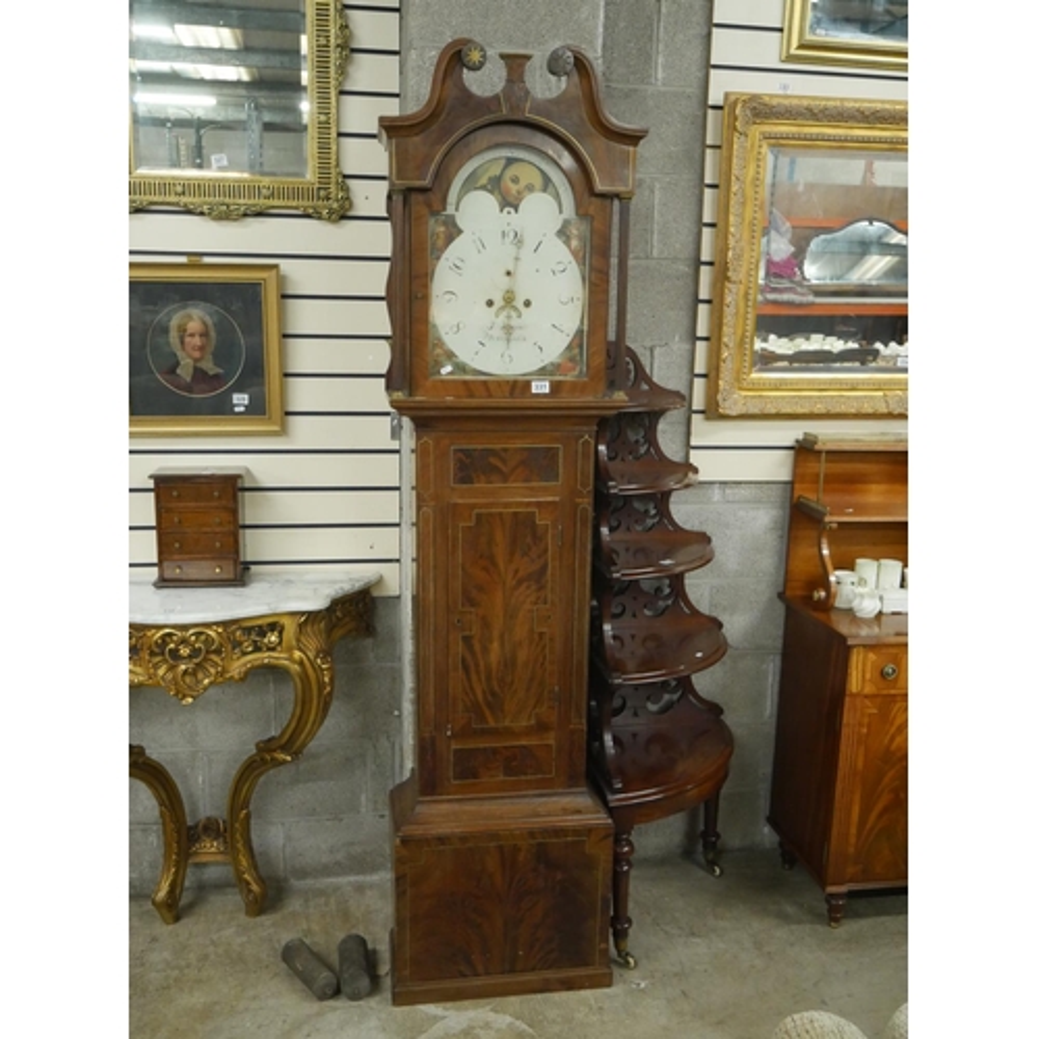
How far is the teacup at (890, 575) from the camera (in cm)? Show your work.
Edge pixels: (882, 558), (882, 593)
Actual size ≈ 10.8 cm
Apparent size = 593 - 558 = 35 px
Focal length ≈ 970 px
Depth = focal length × actual size / apparent size = 970 × 10.8 / 35 = 299.3 cm
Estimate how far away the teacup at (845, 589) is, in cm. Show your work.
Edge pixels: (845, 569), (845, 610)
Actual size ≈ 12.6 cm
Apparent size = 610 - 569 = 41 px
Depth = focal length × actual size / apparent size = 970 × 12.6 / 41 = 298.1 cm
